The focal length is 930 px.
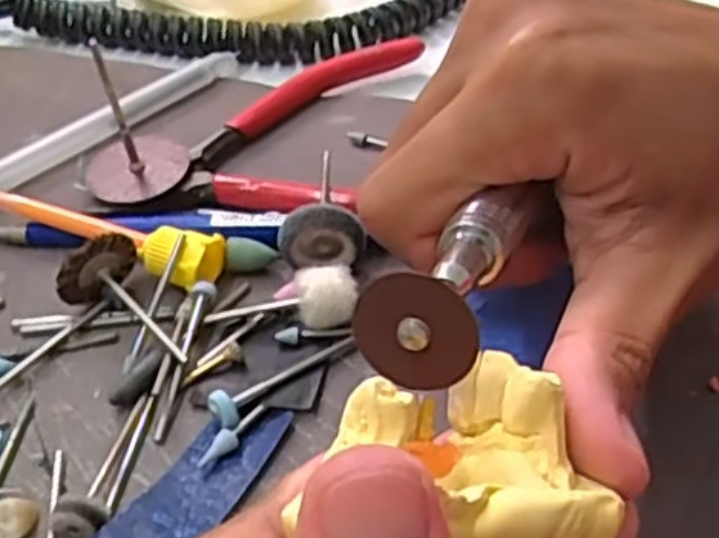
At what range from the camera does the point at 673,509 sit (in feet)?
0.722

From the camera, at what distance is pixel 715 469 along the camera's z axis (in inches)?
8.98

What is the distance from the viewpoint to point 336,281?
0.250 metres

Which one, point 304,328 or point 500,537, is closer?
point 500,537

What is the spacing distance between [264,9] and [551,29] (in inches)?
8.13

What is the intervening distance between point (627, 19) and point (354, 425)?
4.34 inches

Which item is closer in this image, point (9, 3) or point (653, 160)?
point (653, 160)

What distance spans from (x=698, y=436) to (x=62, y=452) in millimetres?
160

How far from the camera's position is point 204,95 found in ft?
1.101

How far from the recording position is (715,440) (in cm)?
23.4

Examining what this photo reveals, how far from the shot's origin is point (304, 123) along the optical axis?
1.064 ft

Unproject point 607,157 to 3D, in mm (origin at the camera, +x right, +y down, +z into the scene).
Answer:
(49, -22, 180)

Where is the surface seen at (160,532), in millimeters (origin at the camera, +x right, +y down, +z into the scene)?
(-45, 59, 208)

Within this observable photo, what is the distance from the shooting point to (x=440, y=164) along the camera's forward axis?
0.188 m

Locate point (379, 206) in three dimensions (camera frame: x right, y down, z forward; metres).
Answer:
(0.004, -0.013, 0.198)

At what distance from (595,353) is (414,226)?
1.95 inches

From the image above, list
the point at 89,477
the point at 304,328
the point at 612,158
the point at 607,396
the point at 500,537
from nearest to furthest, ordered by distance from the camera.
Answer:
the point at 500,537 → the point at 607,396 → the point at 612,158 → the point at 89,477 → the point at 304,328

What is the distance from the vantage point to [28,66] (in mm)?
352

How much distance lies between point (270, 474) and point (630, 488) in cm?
10.1

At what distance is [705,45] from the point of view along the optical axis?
19.6 centimetres

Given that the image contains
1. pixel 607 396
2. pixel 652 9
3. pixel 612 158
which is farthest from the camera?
pixel 652 9

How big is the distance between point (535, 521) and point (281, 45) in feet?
0.823

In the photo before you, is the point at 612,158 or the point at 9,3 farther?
the point at 9,3
